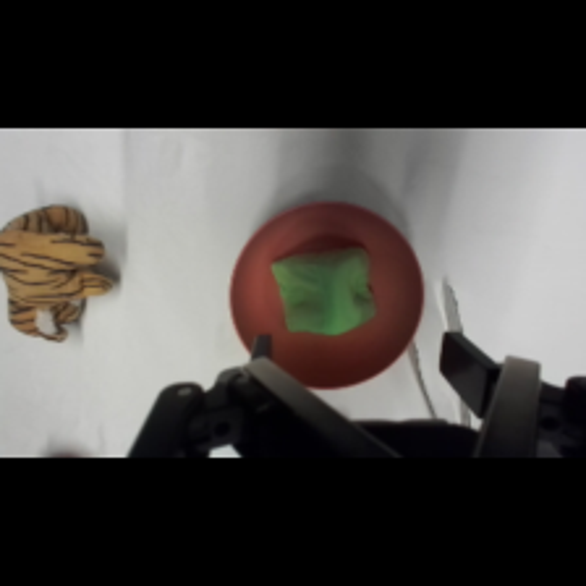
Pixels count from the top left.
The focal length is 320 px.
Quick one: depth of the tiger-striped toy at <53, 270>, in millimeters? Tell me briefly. Seen from the camera, the tiger-striped toy at <53, 270> lies at a depth of 282 millimeters.
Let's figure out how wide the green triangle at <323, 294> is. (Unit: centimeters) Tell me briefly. For the green triangle at <323, 294>, the width is 9.4 centimeters.
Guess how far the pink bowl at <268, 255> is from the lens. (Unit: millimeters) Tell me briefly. From where the picture was taken, the pink bowl at <268, 255> is about 322 millimeters away.
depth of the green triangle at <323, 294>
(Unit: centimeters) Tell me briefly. Seen from the camera, the green triangle at <323, 294> lies at a depth of 30.6 centimeters.
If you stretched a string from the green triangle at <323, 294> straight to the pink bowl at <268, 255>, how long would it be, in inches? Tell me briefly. The green triangle at <323, 294> and the pink bowl at <268, 255> are 2.7 inches apart.
